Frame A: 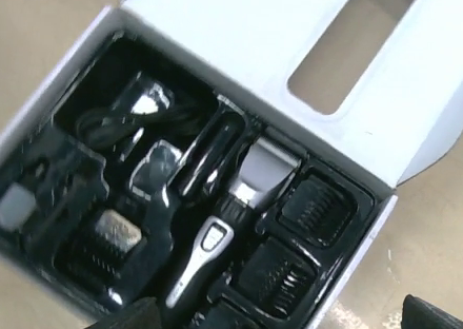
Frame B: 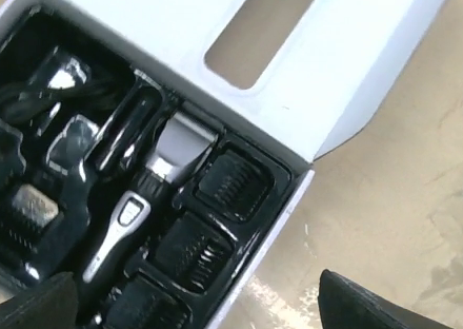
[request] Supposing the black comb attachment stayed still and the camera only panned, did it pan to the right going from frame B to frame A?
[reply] no
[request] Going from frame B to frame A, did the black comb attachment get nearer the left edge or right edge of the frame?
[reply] right edge
